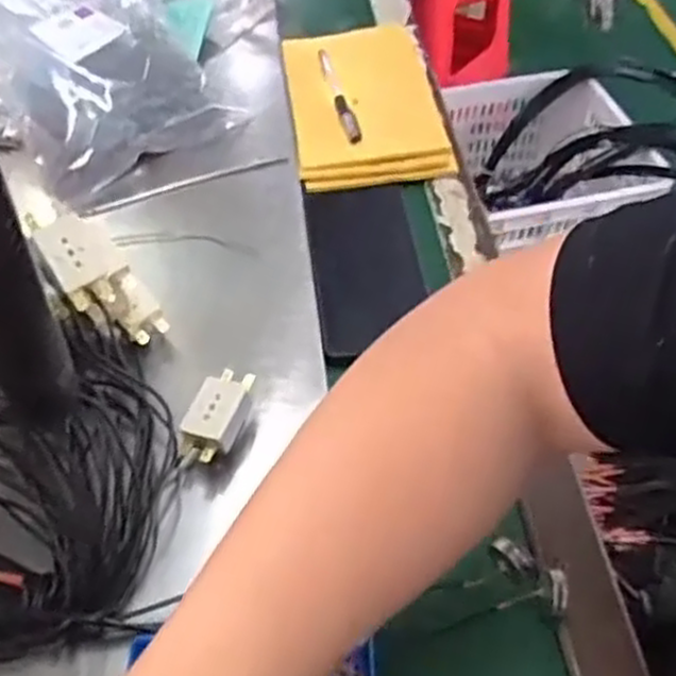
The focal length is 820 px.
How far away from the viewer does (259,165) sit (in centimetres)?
67.0

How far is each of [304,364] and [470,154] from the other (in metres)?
1.265

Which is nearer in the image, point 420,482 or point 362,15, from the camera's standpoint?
point 420,482

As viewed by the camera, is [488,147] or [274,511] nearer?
[274,511]

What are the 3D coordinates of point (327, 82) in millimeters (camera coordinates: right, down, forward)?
(-10, -236, 742)

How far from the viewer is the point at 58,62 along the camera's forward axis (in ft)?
2.124

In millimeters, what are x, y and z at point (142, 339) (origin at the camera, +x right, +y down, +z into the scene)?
(-125, 0, 520)

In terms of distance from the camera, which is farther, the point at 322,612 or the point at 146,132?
the point at 146,132

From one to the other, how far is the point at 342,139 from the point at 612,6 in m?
1.930

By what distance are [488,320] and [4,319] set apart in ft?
0.653

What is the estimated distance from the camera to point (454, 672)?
0.430 m

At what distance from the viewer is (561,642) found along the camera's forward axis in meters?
0.430

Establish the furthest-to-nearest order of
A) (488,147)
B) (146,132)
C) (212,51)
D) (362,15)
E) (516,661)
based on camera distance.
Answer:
(488,147) → (362,15) → (212,51) → (146,132) → (516,661)

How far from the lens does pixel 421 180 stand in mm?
672

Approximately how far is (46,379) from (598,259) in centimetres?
24.7

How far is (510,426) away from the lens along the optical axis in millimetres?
315

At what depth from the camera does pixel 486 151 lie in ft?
5.661

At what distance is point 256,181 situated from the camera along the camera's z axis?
2.149 feet

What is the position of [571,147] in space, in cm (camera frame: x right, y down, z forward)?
(44.3, -36.8, 156.2)

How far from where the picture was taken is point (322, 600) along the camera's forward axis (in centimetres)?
31.1

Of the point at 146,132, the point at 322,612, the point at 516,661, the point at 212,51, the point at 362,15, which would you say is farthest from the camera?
the point at 362,15

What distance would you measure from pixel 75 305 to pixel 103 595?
0.488 feet

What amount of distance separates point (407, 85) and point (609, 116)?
42.59 inches
